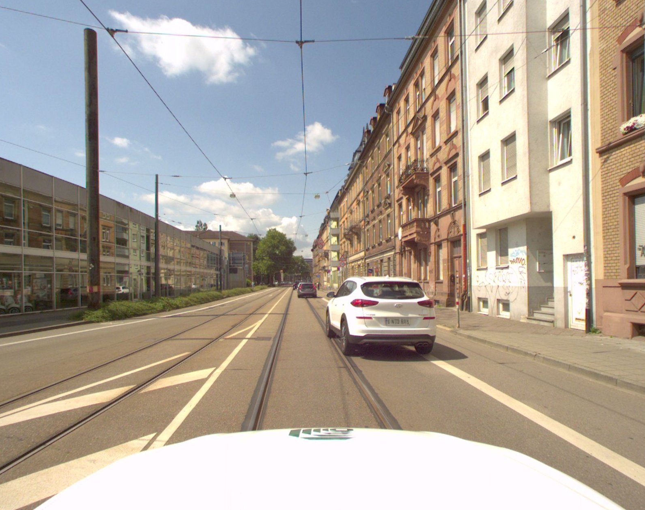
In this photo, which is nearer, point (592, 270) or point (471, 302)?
point (592, 270)

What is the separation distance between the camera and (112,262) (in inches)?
1092

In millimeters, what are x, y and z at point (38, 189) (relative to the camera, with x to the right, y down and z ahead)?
(-14234, -3209, 19737)

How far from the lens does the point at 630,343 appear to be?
841cm

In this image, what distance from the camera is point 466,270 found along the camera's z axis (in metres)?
17.9

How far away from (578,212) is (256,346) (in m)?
9.25

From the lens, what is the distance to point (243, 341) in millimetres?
9748

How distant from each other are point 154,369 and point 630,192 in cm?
1085

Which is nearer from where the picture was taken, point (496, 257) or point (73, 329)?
point (73, 329)

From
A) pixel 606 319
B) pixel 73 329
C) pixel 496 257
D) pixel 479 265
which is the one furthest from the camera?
pixel 479 265

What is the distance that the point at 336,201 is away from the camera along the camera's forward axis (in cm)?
6763

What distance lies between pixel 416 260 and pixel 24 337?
20.4 meters

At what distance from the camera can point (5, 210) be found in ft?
74.6

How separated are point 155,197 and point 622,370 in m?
34.0

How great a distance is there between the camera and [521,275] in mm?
13500

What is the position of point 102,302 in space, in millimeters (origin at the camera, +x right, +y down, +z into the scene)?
(-10407, 2244, 18340)

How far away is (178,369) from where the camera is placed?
661 centimetres

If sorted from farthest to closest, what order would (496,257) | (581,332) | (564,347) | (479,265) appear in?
(479,265) > (496,257) > (581,332) > (564,347)

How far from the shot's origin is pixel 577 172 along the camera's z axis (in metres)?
11.0

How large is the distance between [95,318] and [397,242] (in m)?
20.7

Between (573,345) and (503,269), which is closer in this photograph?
(573,345)

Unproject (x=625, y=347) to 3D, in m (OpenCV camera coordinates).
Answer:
(6.09, 1.86, 7.95)

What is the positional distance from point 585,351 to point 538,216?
6482mm
